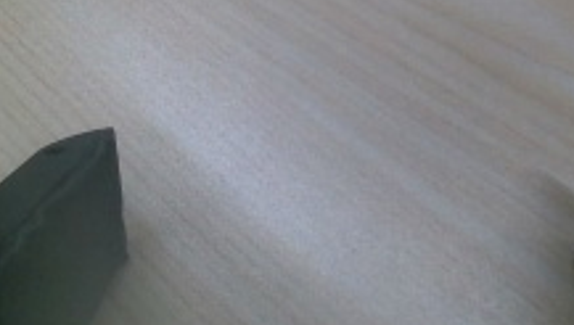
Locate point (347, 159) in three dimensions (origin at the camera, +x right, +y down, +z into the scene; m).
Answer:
(0.012, -0.001, 0.110)

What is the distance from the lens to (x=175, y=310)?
99mm

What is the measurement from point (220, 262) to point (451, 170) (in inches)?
1.80

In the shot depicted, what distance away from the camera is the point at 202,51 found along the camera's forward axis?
12.1cm

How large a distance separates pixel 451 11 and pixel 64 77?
0.084m

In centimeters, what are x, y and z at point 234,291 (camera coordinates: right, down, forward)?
(-0.9, 2.2, 10.0)

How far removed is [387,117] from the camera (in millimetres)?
113

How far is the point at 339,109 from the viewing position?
0.375ft

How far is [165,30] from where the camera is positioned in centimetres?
12.4

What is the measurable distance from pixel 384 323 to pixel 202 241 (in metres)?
0.035

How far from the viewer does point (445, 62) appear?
0.118m

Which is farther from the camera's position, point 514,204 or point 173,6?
point 173,6

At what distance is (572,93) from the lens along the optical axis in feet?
0.374

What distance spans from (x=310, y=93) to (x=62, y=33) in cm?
5.6

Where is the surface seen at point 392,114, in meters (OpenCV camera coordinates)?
(0.021, -0.010, 0.113)

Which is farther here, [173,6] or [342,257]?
[173,6]

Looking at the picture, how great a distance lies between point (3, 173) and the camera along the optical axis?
111 mm

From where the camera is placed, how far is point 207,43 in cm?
12.2
